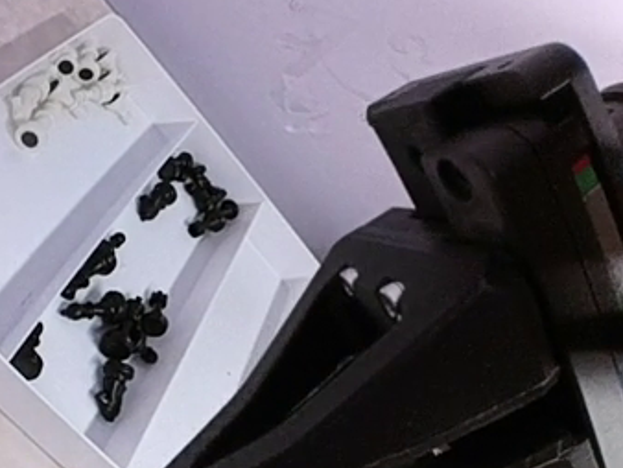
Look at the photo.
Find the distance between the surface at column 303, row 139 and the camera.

24.3 inches

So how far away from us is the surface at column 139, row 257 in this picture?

15.9 inches

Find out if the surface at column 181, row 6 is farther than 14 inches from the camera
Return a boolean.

true

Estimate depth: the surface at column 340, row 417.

3.7 inches

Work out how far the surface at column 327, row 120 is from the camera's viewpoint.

23.8 inches

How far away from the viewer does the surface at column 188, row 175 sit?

18.8 inches

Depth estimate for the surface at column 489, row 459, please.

3.9 inches

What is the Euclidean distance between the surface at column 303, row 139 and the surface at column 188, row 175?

6.7 inches

